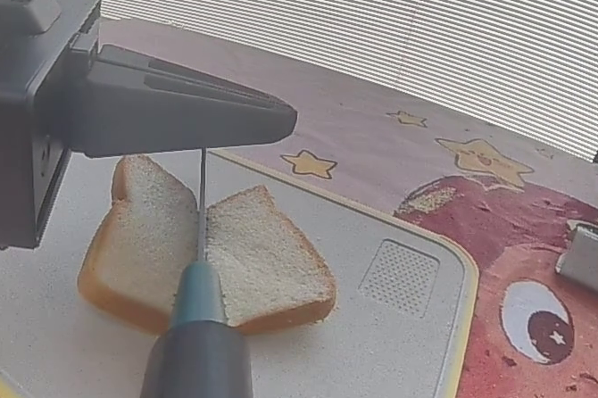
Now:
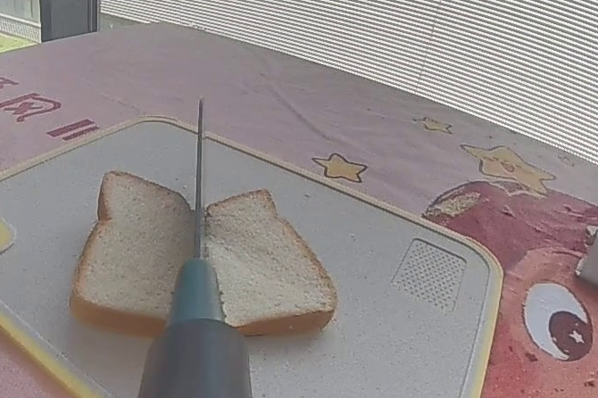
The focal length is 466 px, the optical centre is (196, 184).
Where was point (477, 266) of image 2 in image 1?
[452, 266]
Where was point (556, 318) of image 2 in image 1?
[535, 318]
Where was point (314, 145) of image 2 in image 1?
[283, 142]
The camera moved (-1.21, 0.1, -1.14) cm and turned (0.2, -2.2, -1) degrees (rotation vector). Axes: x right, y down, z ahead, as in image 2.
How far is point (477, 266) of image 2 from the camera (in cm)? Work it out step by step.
In image 1: (452, 266)
Lens distortion: too large to triangulate
Depth by eye ~ 22.7 cm
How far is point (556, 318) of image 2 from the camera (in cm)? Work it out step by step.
In image 1: (535, 318)
Lens distortion: too large to triangulate
Depth by eye ~ 19.7 cm
